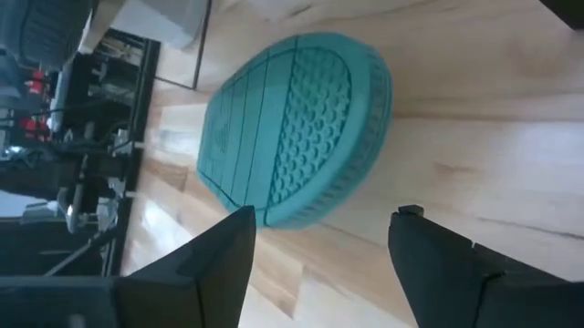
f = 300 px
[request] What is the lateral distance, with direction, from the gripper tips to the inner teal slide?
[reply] Left: 0.8 centimeters.
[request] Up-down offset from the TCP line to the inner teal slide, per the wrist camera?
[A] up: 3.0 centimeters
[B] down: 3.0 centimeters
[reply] [A]
